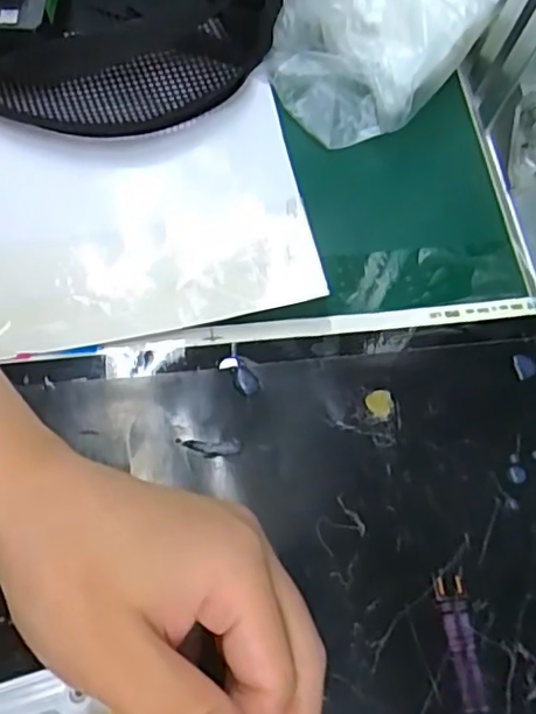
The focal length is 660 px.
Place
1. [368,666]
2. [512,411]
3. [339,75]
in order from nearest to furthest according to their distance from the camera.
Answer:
1. [368,666]
2. [512,411]
3. [339,75]

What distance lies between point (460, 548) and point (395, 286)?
12.2 cm

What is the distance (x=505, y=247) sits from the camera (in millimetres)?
342

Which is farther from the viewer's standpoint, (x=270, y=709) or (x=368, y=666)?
(x=368, y=666)

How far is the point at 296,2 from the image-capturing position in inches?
13.17

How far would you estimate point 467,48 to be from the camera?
33.7 centimetres

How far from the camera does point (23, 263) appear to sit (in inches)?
12.52

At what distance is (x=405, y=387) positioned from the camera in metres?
0.310

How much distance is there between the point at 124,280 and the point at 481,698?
226 millimetres

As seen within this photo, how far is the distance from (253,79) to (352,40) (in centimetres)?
5.6

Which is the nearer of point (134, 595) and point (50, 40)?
point (134, 595)

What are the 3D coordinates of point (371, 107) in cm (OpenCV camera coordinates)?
(5.5, -13.4, 34.7)

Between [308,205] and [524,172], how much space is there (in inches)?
4.50

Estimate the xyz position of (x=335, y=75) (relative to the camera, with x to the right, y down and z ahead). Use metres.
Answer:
(0.037, -0.153, 0.347)

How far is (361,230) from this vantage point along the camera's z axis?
34.1 cm

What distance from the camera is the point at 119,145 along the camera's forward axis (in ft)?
1.136

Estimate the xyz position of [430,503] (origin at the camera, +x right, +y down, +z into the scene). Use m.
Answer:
(0.068, 0.061, 0.300)

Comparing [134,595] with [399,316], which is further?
[399,316]

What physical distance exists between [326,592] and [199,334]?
0.121 meters

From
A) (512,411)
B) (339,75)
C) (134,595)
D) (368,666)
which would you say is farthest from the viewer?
(339,75)

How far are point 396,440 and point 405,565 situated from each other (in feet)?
0.167

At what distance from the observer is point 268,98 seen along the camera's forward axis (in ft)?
1.166

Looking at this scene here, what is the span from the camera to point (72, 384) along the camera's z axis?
11.86 inches
